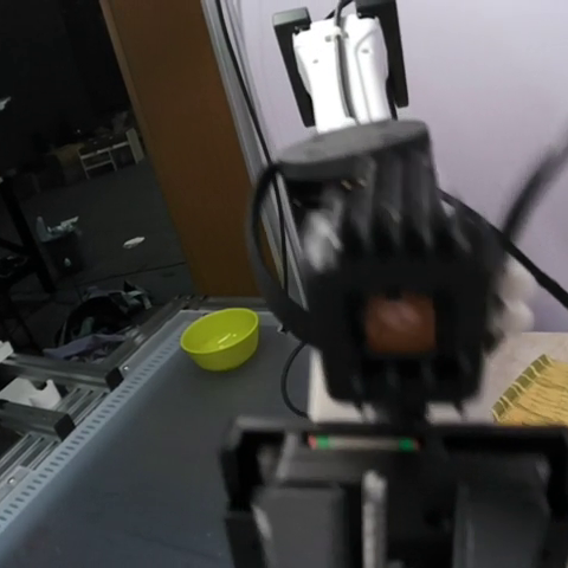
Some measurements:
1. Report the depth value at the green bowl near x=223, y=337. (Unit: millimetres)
886
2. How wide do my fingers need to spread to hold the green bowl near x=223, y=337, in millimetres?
115
